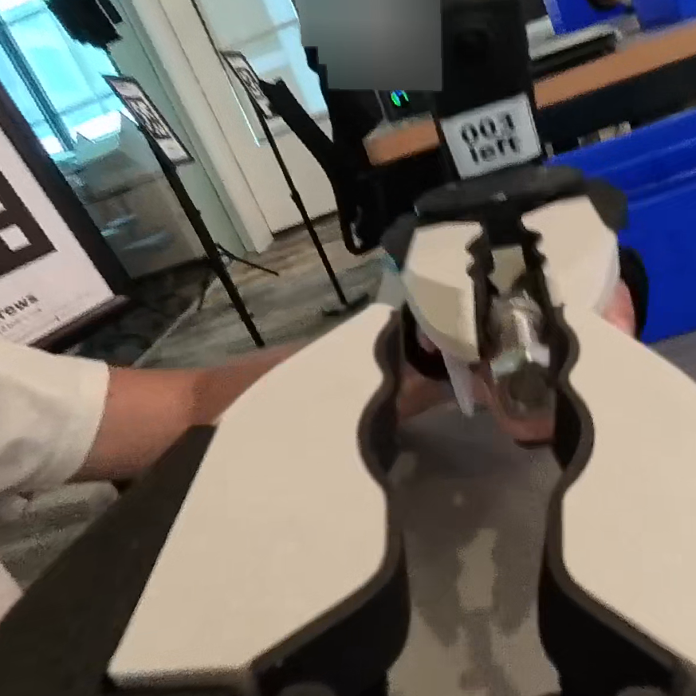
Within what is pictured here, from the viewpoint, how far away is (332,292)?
363.2cm

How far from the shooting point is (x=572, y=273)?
0.572 ft

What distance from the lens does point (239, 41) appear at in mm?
5157

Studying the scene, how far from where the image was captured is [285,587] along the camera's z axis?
0.237ft

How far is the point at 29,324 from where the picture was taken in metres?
0.731

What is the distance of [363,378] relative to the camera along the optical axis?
104 mm

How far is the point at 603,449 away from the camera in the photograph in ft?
0.273

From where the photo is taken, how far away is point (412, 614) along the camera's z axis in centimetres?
29.5
